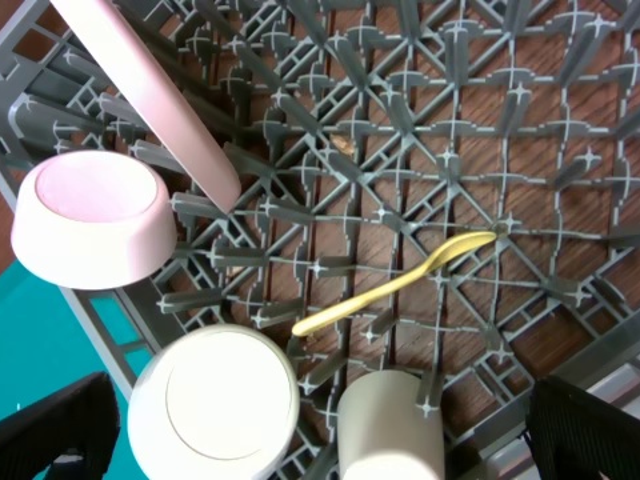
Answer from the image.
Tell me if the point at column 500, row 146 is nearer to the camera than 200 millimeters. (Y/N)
N

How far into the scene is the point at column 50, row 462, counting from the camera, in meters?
0.073

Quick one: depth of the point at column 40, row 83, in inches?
15.8

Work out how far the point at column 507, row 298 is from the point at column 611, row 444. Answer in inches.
10.3

